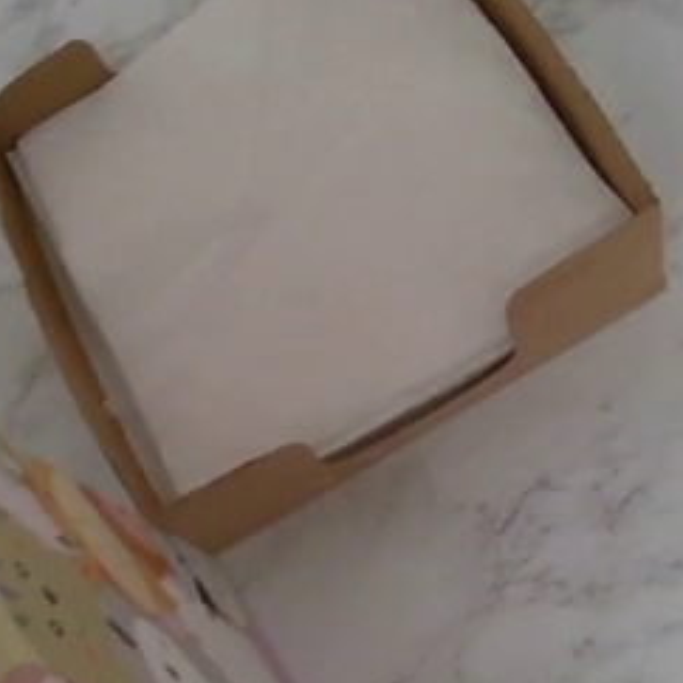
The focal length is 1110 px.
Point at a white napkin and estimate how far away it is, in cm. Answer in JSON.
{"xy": [303, 207], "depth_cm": 43.2}
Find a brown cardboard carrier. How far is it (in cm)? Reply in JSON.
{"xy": [611, 277], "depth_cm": 39.0}
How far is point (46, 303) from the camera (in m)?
0.431
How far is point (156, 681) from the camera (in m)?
0.256
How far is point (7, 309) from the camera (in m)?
0.497
